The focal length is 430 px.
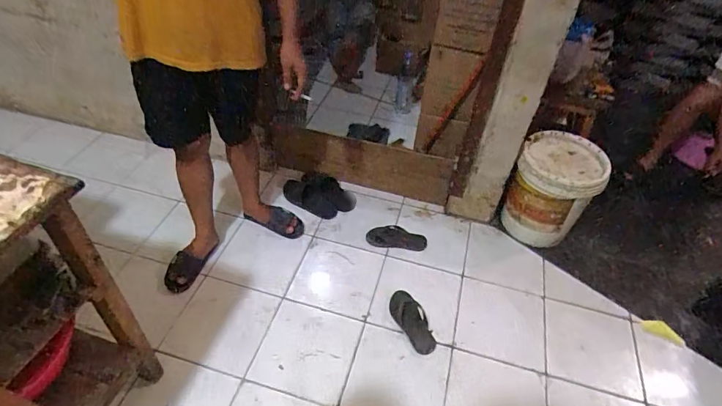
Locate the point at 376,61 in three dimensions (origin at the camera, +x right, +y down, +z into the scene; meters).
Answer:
(0.083, -0.777, 2.369)

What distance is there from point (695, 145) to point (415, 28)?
1383 millimetres

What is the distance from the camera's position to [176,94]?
1.153 m

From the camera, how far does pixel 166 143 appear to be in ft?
4.139

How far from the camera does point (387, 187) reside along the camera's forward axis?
1.836 m

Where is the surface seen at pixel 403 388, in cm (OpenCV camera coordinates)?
(12.8, 55.3, 128.0)

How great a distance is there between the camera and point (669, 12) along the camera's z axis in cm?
174.9

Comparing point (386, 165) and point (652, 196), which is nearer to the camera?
point (386, 165)

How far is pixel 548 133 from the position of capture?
1656mm

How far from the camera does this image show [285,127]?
5.596 feet

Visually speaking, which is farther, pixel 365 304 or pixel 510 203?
pixel 510 203

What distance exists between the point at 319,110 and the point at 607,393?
189.5 centimetres

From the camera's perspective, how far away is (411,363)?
1329mm

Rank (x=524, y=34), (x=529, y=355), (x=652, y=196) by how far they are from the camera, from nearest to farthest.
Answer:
(x=524, y=34) → (x=529, y=355) → (x=652, y=196)

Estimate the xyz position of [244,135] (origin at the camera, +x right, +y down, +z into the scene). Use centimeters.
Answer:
(-41.4, -23.7, 152.2)

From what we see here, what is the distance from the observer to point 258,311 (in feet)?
4.727

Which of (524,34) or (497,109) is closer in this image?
(524,34)

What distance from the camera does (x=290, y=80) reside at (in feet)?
3.617

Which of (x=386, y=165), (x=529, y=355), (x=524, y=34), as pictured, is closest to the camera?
(x=524, y=34)

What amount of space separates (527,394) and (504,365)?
106 millimetres

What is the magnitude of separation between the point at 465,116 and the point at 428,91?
14.68 inches

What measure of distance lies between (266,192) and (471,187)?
32.06 inches

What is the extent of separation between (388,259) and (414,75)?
104.4 centimetres
